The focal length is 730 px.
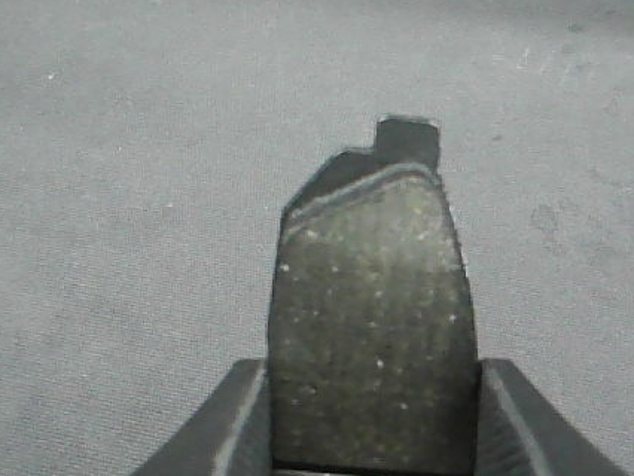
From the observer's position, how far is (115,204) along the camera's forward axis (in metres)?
0.544

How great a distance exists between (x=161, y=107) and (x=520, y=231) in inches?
11.73

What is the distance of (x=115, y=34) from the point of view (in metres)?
0.653

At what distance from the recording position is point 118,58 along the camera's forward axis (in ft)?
2.082

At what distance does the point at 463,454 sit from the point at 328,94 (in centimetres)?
49.7

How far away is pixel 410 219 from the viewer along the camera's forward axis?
0.409ft

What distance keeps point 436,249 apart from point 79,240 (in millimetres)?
445

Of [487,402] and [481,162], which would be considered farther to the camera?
[481,162]

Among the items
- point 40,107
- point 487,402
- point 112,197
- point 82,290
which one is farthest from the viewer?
point 40,107

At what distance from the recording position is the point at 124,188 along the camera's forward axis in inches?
21.75

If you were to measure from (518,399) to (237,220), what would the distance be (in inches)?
17.07

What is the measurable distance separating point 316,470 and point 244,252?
0.390 meters

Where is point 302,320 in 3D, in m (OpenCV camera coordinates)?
(-0.002, 0.014, 0.122)

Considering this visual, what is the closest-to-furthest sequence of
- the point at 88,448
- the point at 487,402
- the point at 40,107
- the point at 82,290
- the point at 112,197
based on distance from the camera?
1. the point at 487,402
2. the point at 88,448
3. the point at 82,290
4. the point at 112,197
5. the point at 40,107

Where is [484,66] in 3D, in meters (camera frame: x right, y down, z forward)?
(0.139, -0.144, 0.604)

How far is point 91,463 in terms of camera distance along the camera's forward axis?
43.5 cm

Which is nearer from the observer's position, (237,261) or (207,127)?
(237,261)

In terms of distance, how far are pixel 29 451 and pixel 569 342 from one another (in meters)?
0.329

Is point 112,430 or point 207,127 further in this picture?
point 207,127

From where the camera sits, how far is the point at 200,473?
0.085 meters

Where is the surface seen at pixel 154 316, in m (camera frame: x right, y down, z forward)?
(-0.105, 0.051, 0.488)

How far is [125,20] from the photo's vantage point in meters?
0.664

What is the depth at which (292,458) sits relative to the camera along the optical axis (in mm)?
126
